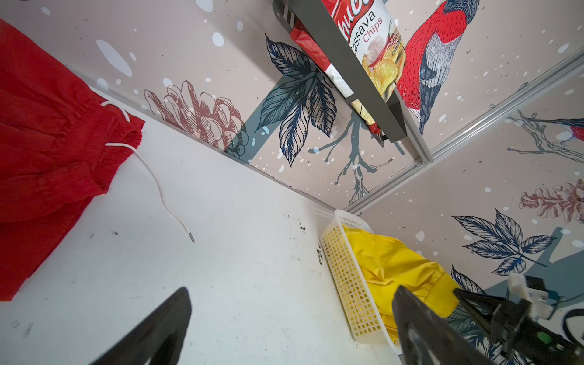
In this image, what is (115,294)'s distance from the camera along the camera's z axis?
9.75 inches

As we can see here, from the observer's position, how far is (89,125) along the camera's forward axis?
0.294m

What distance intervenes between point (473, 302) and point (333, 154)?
49.6 centimetres

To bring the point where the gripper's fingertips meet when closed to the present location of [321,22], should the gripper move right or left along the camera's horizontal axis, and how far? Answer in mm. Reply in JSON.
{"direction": "right", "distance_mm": 44}

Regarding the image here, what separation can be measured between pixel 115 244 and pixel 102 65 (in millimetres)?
338

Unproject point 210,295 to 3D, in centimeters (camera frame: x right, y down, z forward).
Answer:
(-12.8, 17.6, 32.7)

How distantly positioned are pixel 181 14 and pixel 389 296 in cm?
72.9

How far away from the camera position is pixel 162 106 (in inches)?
18.75

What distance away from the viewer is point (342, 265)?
1.889 ft

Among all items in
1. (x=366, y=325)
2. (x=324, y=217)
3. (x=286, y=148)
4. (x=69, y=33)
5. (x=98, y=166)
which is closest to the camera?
(x=98, y=166)

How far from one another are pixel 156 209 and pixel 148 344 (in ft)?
1.070

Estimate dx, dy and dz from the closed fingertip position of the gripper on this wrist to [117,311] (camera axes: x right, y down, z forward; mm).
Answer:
(-203, 96, 147)

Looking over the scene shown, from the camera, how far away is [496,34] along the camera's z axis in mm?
545

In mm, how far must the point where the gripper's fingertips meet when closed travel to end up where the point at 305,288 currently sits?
451

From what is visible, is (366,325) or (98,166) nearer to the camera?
(98,166)

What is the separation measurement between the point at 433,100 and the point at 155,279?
2.703 feet

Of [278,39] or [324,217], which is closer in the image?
[278,39]

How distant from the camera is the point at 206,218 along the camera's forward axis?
0.404m

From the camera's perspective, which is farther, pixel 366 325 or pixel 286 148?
pixel 286 148

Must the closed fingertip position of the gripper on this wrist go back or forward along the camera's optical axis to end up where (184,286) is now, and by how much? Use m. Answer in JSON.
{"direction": "forward", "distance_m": 0.214}

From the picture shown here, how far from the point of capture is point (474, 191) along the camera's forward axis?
27.41 inches

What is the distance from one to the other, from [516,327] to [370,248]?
0.952 ft

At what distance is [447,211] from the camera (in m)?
0.730

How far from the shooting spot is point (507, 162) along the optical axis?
662 millimetres

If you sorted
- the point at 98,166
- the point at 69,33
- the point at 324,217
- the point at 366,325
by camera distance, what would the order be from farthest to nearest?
the point at 324,217, the point at 366,325, the point at 69,33, the point at 98,166

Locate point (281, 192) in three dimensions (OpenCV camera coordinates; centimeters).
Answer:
(-2.9, 4.5, 66.8)

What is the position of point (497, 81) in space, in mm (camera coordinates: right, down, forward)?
(655, -284, 648)
